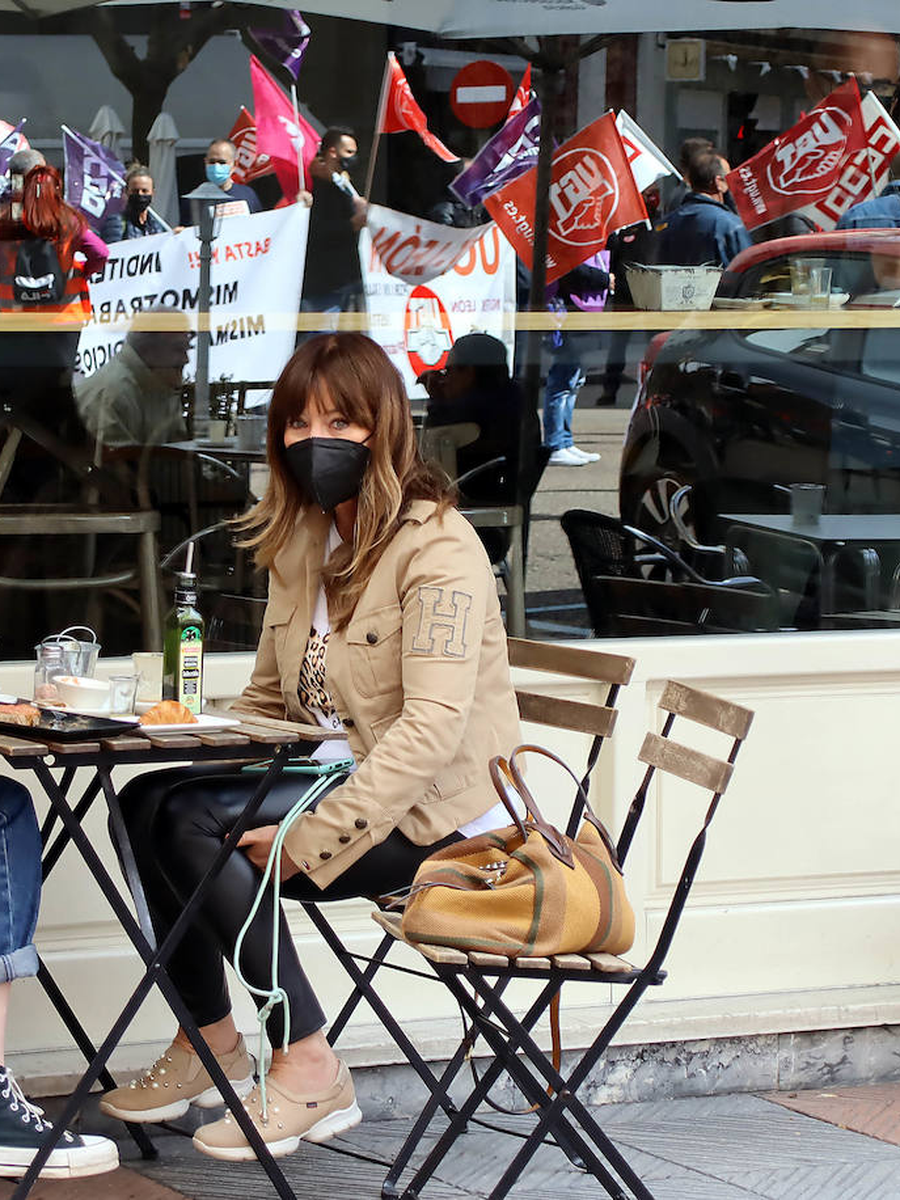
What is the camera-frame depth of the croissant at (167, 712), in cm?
712.9
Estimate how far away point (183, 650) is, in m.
7.629
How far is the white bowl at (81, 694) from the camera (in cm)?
718.7
